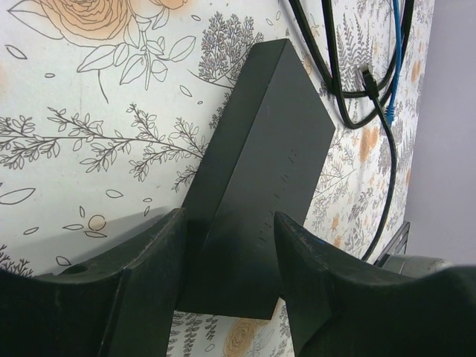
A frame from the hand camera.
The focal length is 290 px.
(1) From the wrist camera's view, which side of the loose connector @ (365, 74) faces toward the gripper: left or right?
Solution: Left.
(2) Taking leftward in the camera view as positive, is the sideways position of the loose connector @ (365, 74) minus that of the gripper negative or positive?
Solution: Negative.
